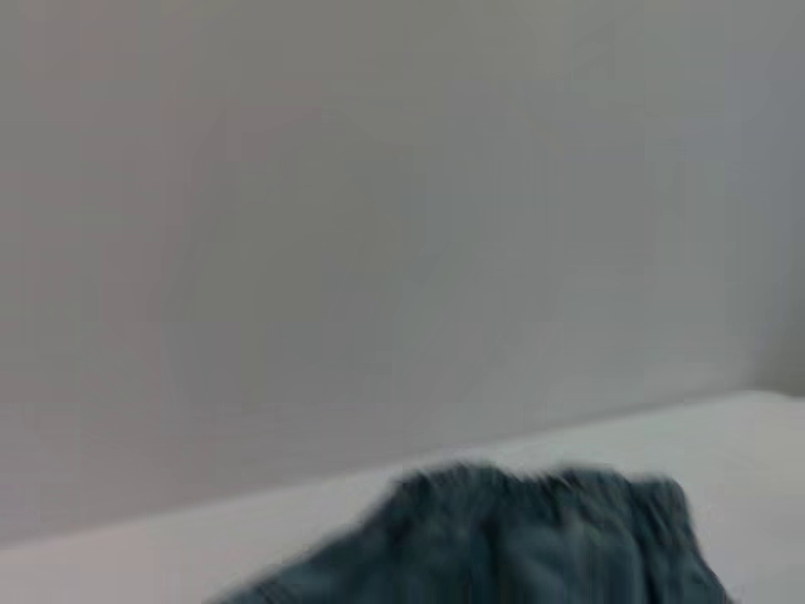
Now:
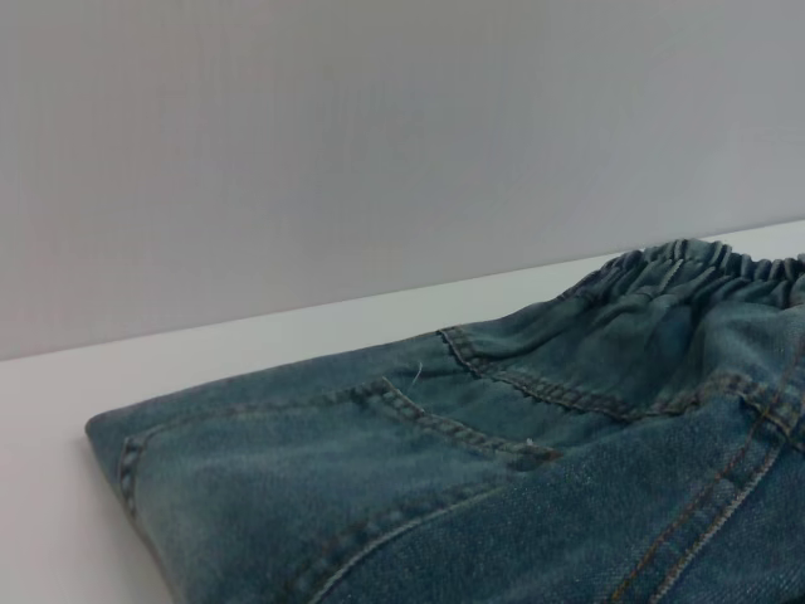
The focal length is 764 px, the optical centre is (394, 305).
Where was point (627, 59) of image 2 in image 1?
[459, 289]
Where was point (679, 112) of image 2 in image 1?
[512, 328]
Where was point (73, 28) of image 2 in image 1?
out of view
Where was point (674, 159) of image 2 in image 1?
[513, 365]
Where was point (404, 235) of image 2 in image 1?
[267, 441]
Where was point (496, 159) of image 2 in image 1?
[350, 372]
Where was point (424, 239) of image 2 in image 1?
[287, 444]
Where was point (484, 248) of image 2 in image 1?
[344, 448]
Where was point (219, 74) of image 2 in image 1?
[95, 318]
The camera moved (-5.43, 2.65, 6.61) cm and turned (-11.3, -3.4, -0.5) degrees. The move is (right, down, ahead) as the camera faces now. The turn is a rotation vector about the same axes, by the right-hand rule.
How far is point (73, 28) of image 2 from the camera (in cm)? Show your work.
Same point in image 1: out of view, so can't triangulate
Estimated depth ≈ 30.0 cm
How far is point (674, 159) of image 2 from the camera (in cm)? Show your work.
Same point in image 1: (513, 365)
Lens distortion: small
With the camera's turn undone = (513, 365) rotated by (11.3, 3.4, 0.5) degrees = (561, 215)
Disparity in x = 561 - 674 = -113 px
Pixels from centre = 561 - 394 = 167 px
Depth = (focal length × move right - pixels from centre × move ahead) / disparity = (764 × (-5.43) - 167 × 6.61) / (-113) = (-4148.52 - 1103.87) / (-113) = -5252.39 / (-113) = 46.5 cm
